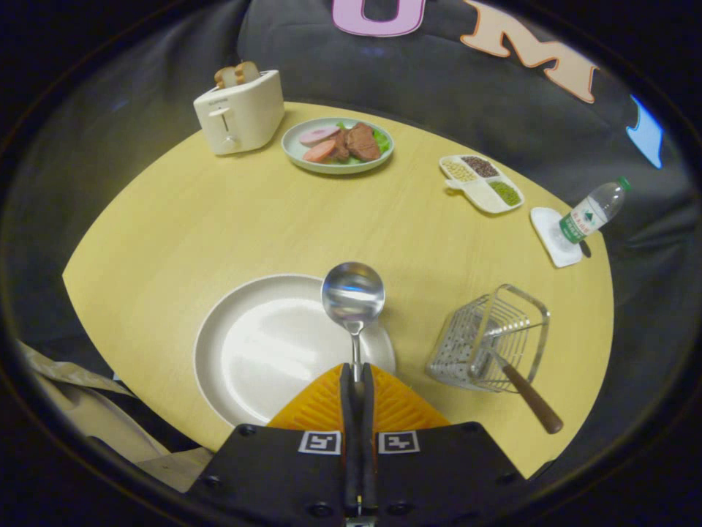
Prompt: Give me the depth of the round white plate at x=259, y=350. A rough figure will do. Use a full sentence.
Response: The estimated depth of the round white plate at x=259, y=350 from the camera is 23 cm.

Prompt: Please give distance of the spot at pixel x=393, y=296 from the spot at pixel x=198, y=214. A rough figure will do. Use a full sentence.
Response: Measured in 3D, the distance from the spot at pixel x=393, y=296 to the spot at pixel x=198, y=214 is 34 cm.

Prompt: Report the depth value at the spot at pixel x=521, y=299. A rough figure will do. Use a full sentence.
Response: The camera is separated from the spot at pixel x=521, y=299 by 29 cm.

Prompt: I wonder if the spot at pixel x=198, y=214 is further away from the camera than the spot at pixel x=286, y=140. (yes/no)
Response: No.

